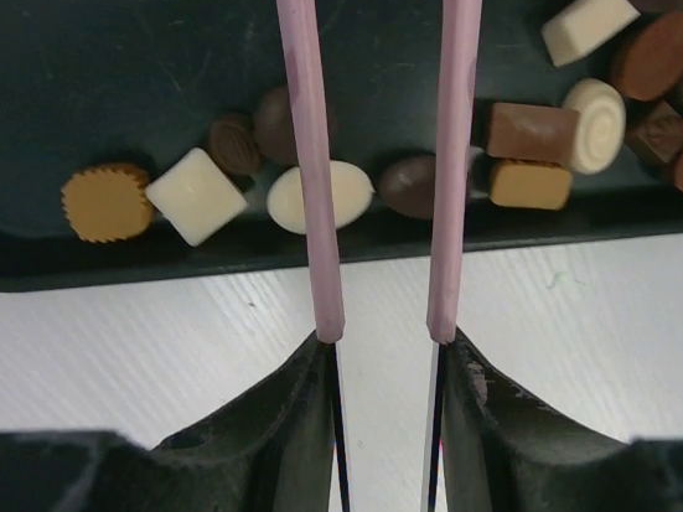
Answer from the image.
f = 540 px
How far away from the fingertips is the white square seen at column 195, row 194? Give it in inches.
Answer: 3.8in.
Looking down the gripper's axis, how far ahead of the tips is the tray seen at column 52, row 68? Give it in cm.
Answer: 9.5cm.
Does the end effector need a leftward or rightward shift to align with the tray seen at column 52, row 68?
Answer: Left.
